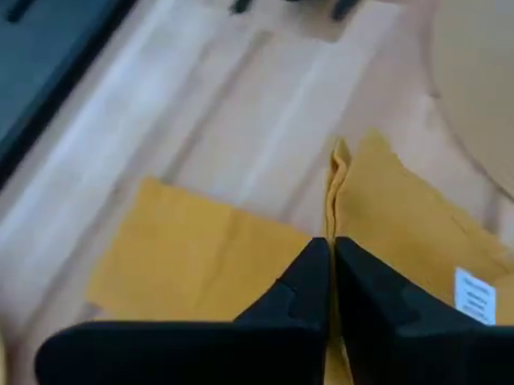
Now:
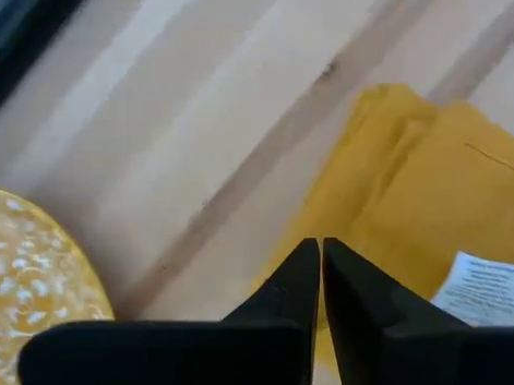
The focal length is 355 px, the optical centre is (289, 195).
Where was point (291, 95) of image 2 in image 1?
[102, 207]
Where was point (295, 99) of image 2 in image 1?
[103, 208]
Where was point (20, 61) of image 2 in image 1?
out of view
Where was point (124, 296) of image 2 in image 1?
[14, 337]
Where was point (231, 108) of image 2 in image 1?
[75, 219]
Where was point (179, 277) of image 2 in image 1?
[44, 316]
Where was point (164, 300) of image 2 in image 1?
[35, 332]
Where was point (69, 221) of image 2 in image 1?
out of view
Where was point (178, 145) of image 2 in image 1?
[48, 244]
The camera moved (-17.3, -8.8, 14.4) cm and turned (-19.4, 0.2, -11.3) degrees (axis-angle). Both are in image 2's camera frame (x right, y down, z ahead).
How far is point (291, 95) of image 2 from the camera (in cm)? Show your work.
Same point in image 1: (102, 207)
Lens distortion: small
Without the rotation = (102, 207) rotated by (19.4, -0.2, 11.3) degrees = (102, 43)
Shift in x = 102 − 291 = -189 px
Pixels from centre = 102 − 289 = -187 px
Depth = (focal length × move right − pixels from centre × move ahead) / shift = (355 × (-17.3) − (-187) × 14.4) / (-189) = (-6141.5 − (-2692.8)) / (-189) = -3448.7 / (-189) = 18.2 cm
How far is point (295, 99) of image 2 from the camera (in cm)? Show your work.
Same point in image 1: (103, 208)
Lens distortion: small
Without the rotation = (103, 208) rotated by (19.4, -0.2, 11.3) degrees = (103, 45)
Shift in x = 103 − 295 = -192 px
Pixels from centre = 103 − 289 = -186 px
Depth = (focal length × move right − pixels from centre × move ahead) / shift = (355 × (-17.3) − (-186) × 14.4) / (-192) = (-6141.5 − (-2678.4)) / (-192) = -3463.1 / (-192) = 18.0 cm
